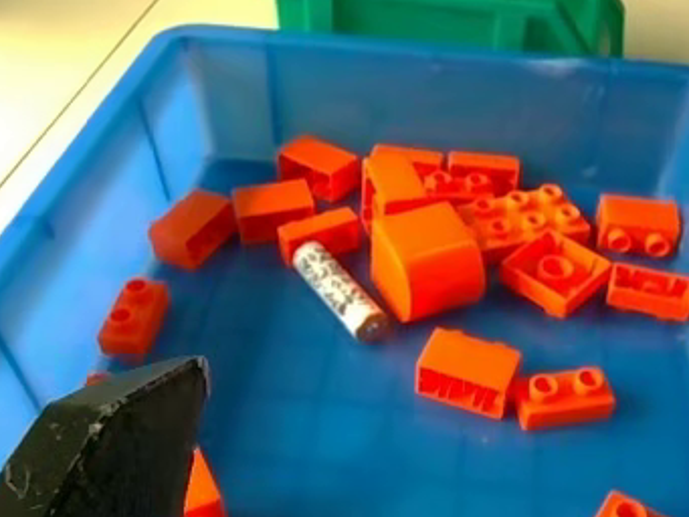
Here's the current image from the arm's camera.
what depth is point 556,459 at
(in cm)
23.3 centimeters

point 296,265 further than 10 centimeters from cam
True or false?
true

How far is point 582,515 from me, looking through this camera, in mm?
218 millimeters

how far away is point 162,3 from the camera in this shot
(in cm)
52.6 centimeters

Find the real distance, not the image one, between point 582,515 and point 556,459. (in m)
0.020 meters

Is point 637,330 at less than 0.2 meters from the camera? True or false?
false

